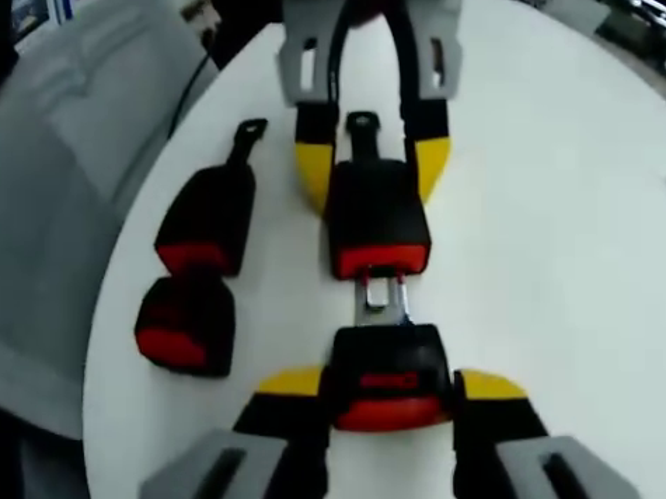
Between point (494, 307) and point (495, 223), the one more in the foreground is point (494, 307).
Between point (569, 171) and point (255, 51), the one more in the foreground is point (569, 171).
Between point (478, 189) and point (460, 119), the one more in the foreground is point (478, 189).
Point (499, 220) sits 6.8 inches from the camera.
